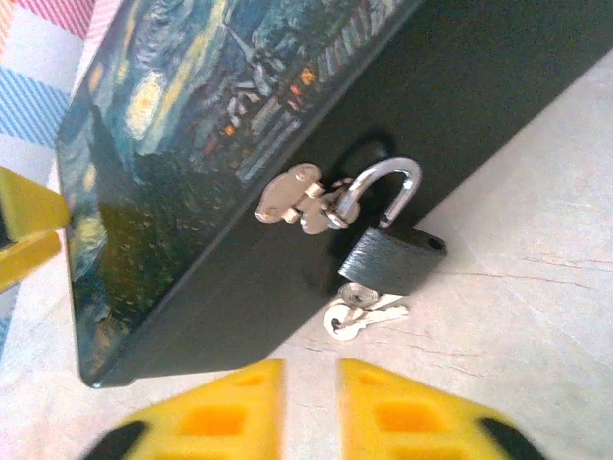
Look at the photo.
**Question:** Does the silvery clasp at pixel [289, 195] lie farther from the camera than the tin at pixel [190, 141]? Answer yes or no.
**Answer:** No

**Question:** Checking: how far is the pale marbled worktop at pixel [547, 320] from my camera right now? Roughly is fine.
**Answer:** 0.13 m

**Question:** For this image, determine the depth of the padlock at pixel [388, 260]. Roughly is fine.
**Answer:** 0.14 m

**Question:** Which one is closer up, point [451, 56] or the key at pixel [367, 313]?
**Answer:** Point [451, 56]

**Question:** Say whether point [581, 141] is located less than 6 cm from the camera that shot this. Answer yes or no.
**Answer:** No

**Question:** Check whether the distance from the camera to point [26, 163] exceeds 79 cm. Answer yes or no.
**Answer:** No

